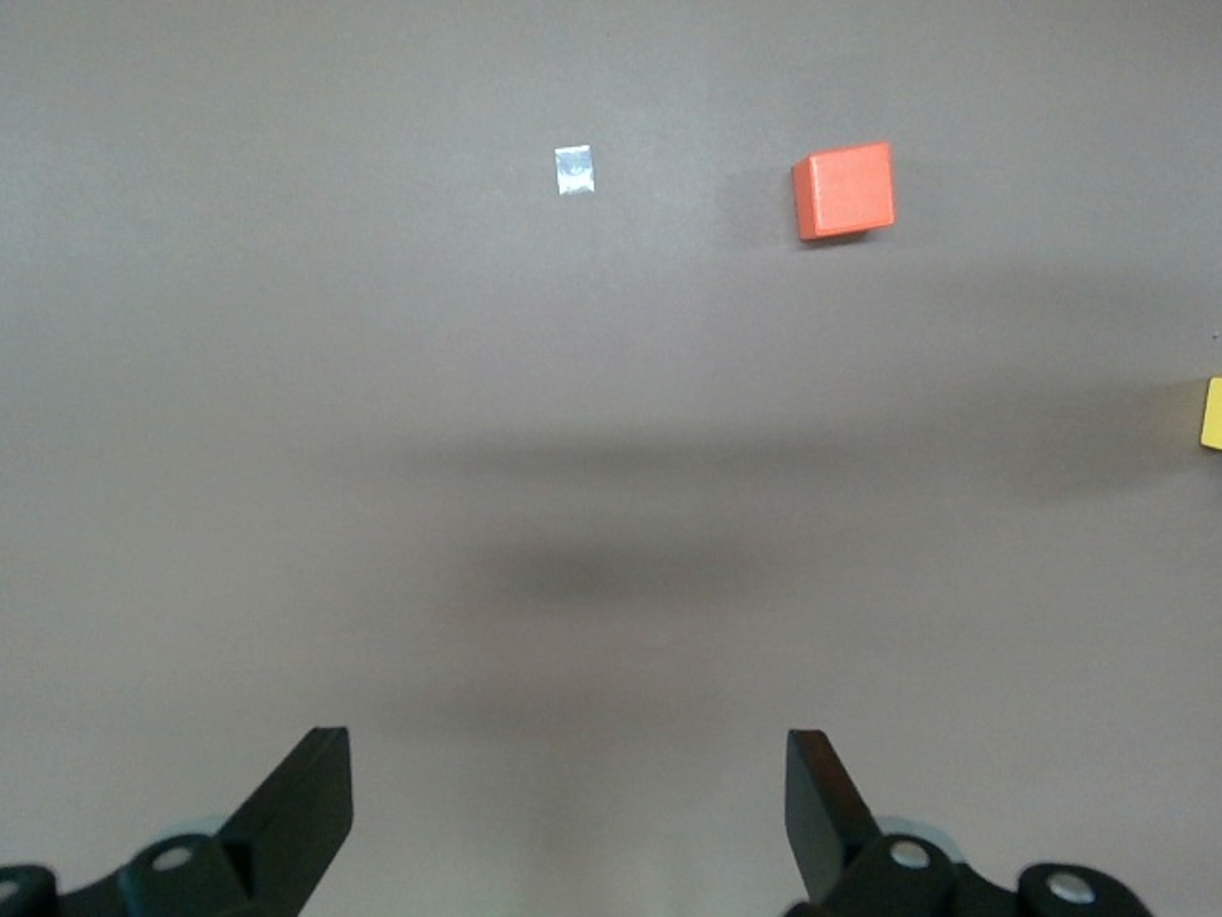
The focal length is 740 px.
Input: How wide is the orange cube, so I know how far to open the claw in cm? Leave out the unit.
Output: 5.9
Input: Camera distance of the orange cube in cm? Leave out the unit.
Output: 45.9
